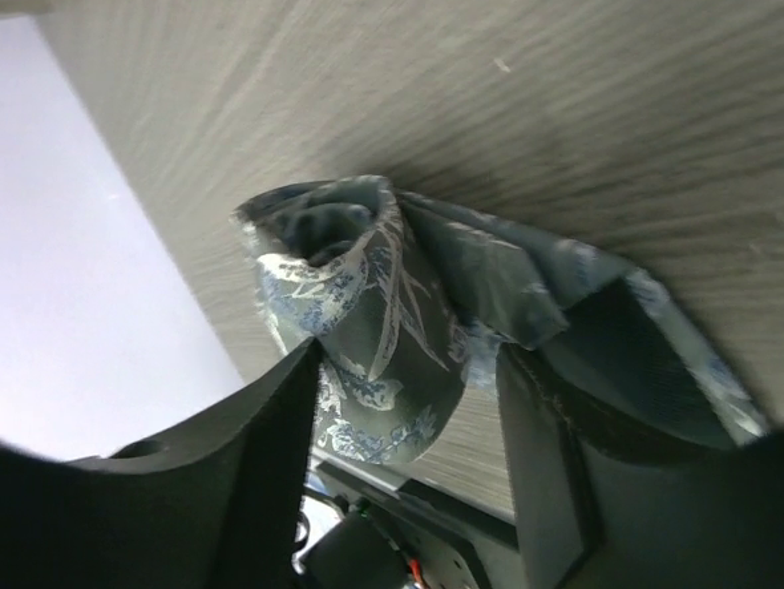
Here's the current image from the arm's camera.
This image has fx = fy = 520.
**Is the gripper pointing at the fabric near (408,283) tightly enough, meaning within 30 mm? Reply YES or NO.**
YES.

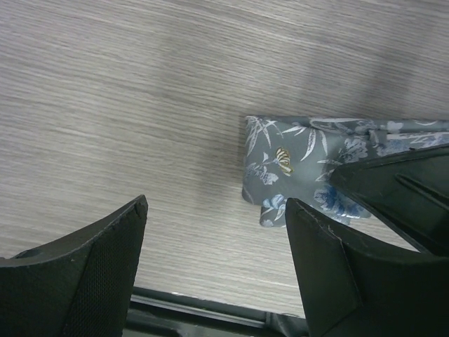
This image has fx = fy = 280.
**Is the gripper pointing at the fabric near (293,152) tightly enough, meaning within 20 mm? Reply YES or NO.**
NO.

